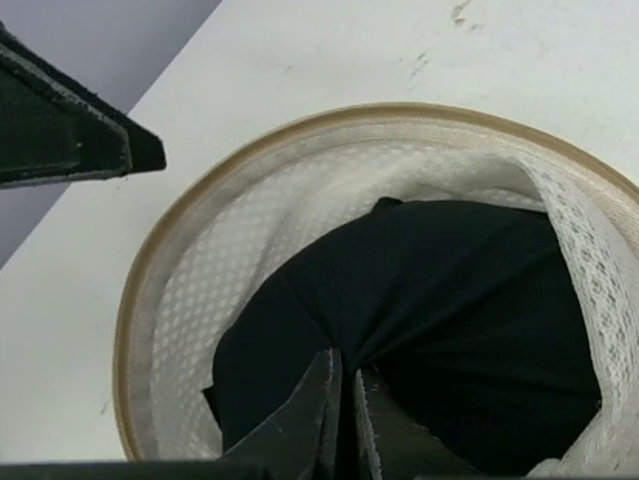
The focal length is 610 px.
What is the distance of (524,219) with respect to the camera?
0.166 m

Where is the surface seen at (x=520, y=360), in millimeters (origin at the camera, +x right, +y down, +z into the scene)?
(50, 30, 148)

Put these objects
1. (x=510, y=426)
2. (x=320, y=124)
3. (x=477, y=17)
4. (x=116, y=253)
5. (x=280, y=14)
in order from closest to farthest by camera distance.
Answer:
(x=510, y=426) → (x=320, y=124) → (x=477, y=17) → (x=116, y=253) → (x=280, y=14)

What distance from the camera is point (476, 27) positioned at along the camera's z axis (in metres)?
0.385

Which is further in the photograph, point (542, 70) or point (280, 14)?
point (280, 14)

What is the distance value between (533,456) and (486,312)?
3.8 centimetres

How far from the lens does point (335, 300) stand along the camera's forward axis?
16.2 cm

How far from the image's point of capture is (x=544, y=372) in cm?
14.7

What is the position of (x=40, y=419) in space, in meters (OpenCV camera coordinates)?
(-0.194, 0.125, 0.422)

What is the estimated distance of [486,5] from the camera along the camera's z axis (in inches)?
15.38

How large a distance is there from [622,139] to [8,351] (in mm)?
468

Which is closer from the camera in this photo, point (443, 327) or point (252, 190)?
point (443, 327)

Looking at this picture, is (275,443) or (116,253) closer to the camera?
(275,443)

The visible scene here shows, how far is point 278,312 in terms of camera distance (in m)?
0.175

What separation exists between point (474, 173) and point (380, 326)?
64 mm

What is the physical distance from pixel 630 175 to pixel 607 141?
0.080ft

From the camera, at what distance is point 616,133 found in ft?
0.944

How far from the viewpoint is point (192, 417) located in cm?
18.8

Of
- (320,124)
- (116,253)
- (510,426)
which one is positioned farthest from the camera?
(116,253)

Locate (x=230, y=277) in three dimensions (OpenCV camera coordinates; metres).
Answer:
(-0.030, 0.013, 0.209)

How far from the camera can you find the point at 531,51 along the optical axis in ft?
1.142

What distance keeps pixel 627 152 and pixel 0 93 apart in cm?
25.4

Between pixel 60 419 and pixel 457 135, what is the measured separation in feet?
1.130
